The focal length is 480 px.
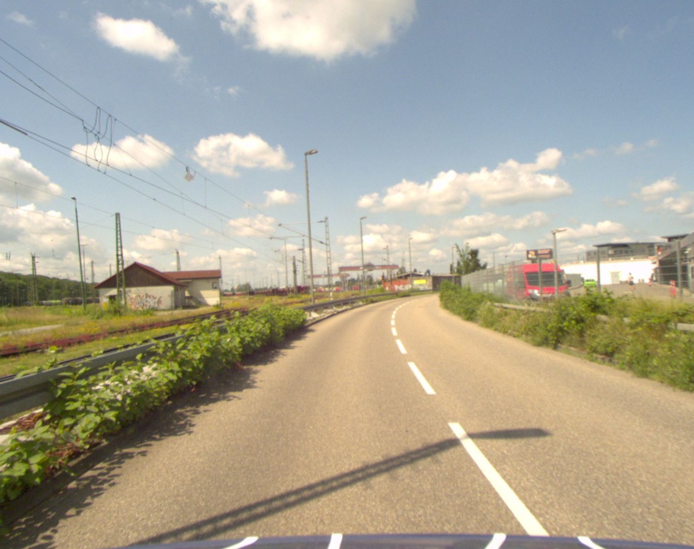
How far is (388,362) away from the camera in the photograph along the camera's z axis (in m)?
10.8

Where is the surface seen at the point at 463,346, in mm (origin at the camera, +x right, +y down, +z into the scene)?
(3244, 2014, 13501)

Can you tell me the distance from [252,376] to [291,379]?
3.02 feet

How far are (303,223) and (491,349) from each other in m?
27.0

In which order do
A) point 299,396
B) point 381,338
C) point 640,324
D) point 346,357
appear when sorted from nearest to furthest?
1. point 299,396
2. point 640,324
3. point 346,357
4. point 381,338

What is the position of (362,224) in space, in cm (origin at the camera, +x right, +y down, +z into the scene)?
(176, -602, 5922)

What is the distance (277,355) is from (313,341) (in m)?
3.26

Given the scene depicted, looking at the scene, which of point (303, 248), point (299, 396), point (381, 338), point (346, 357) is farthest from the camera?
point (303, 248)

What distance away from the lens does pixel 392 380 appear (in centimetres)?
876

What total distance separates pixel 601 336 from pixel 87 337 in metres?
22.5

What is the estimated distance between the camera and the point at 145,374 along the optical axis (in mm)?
6296

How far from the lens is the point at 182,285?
231 ft

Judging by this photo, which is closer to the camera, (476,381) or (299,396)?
(299,396)

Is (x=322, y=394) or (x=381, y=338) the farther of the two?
(x=381, y=338)

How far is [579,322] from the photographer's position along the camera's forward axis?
409 inches

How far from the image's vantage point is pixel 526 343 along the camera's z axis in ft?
43.6

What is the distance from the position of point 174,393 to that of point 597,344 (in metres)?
8.25

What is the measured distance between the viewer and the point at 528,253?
5863 centimetres

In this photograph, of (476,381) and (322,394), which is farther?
(476,381)

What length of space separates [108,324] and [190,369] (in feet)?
95.5

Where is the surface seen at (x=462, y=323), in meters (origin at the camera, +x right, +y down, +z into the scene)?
(5.18, 2.21, 21.78)

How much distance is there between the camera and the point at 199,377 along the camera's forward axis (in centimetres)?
705

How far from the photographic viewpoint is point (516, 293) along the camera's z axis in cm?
1936
